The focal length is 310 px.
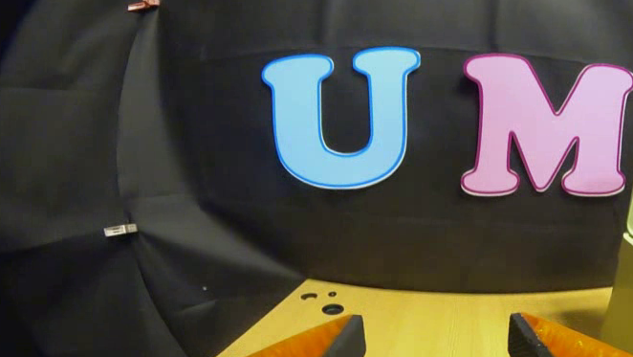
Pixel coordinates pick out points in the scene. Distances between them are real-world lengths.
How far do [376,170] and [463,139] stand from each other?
0.181m

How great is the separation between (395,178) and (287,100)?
28.6cm

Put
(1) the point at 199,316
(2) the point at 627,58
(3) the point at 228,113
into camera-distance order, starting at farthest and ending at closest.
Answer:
(1) the point at 199,316, (3) the point at 228,113, (2) the point at 627,58

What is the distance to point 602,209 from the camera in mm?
421

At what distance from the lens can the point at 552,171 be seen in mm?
449

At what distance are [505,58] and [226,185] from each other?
673mm

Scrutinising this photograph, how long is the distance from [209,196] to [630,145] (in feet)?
3.177

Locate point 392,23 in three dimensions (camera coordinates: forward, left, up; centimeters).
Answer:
(51.1, -11.9, 34.0)

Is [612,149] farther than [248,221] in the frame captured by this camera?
No

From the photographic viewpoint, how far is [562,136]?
426 mm

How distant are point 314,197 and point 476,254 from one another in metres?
0.384

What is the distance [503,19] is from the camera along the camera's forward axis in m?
0.426

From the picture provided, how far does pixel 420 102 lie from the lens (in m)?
0.523

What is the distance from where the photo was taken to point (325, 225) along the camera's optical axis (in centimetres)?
69.7

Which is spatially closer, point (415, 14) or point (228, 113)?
point (415, 14)

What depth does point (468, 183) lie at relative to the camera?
52.4 cm

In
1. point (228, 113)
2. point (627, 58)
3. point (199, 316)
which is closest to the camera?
point (627, 58)

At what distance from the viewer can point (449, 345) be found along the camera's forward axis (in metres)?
0.467

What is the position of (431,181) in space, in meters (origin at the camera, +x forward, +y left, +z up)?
(0.557, -0.220, -0.006)

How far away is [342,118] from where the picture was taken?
583 mm

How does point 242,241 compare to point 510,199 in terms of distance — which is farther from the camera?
point 242,241

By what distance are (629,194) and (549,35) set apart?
426 mm

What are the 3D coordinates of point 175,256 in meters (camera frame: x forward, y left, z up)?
(0.814, 0.437, -0.243)
